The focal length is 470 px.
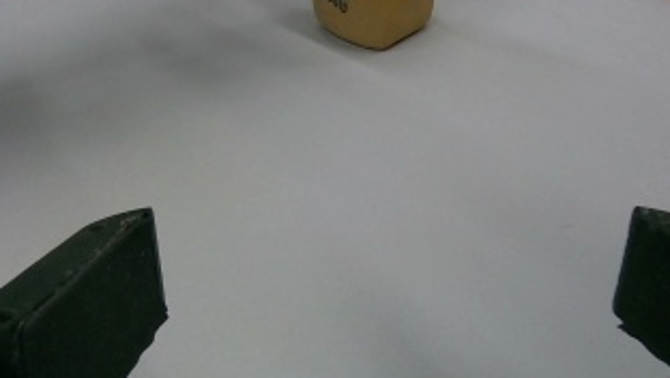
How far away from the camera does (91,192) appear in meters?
0.239

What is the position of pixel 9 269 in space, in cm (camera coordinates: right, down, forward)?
(-14.4, 3.6, 20.8)

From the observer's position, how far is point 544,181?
0.681ft

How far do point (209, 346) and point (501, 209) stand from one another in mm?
130

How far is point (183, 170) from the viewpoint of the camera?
0.795ft

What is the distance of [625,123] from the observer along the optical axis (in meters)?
0.228

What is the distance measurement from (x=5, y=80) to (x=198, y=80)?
148 millimetres

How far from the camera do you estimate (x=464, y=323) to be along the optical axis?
0.165 meters

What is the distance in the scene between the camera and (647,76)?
253mm

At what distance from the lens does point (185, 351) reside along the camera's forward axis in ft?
0.559

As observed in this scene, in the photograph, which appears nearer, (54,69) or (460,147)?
(460,147)

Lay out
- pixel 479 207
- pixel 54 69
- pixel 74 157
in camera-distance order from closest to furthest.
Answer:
1. pixel 479 207
2. pixel 74 157
3. pixel 54 69

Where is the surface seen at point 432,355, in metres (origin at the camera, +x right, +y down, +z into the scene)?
(0.033, 0.057, 0.158)

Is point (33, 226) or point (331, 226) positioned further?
point (33, 226)

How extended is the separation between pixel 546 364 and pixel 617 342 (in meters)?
0.026

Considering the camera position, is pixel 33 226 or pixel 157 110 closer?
pixel 33 226

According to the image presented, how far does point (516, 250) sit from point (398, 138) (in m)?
0.086

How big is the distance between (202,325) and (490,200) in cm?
13.0

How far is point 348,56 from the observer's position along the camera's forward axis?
0.303m

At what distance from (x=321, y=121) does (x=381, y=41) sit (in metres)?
0.079

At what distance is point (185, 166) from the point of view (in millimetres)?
245

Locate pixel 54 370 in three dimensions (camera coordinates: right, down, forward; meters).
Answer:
(-0.037, 0.024, 0.061)

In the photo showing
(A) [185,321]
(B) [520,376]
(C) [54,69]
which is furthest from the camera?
(C) [54,69]
